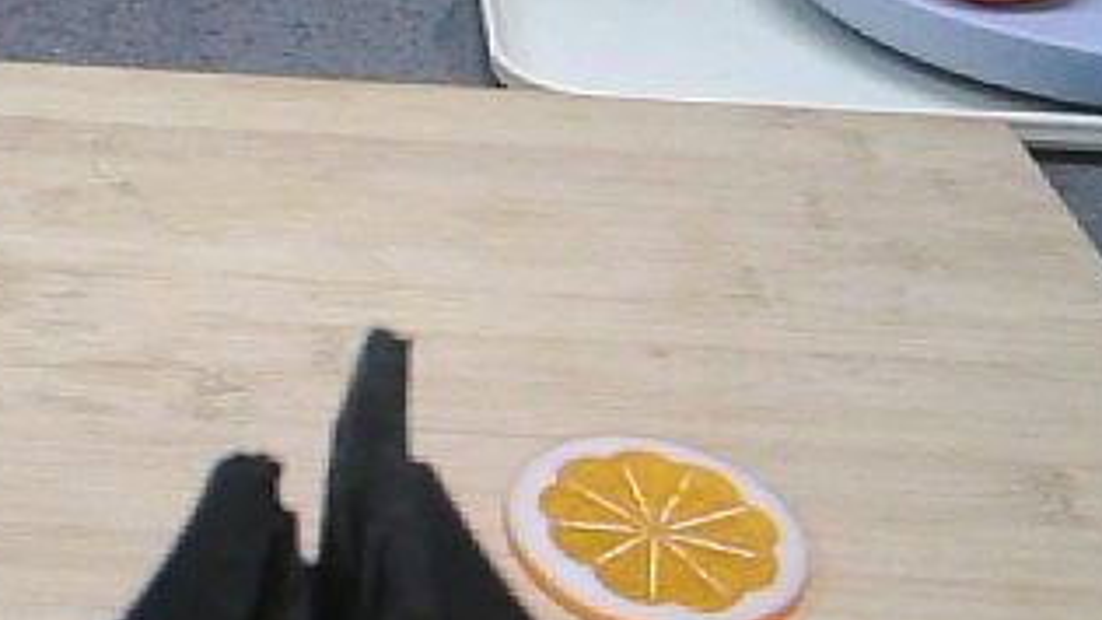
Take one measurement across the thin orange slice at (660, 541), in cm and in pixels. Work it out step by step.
Actual size ~ 5.8 cm
Opposite edges: (511, 492), (803, 589)
Size in pixels = sqrt((803 - 511)**2 + (589 - 492)**2) = 308 px
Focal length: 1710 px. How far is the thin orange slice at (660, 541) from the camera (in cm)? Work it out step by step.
Distance = focal length * actual size / size in pixels = 1710 * 5.8 / 308 = 32.2 cm
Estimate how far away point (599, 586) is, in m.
0.32
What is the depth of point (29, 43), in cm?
55.8
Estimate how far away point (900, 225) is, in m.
0.45
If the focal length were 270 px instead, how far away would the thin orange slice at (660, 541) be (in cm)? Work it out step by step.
Distance = focal length * actual size / size in pixels = 270 * 5.8 / 308 = 5.1 cm
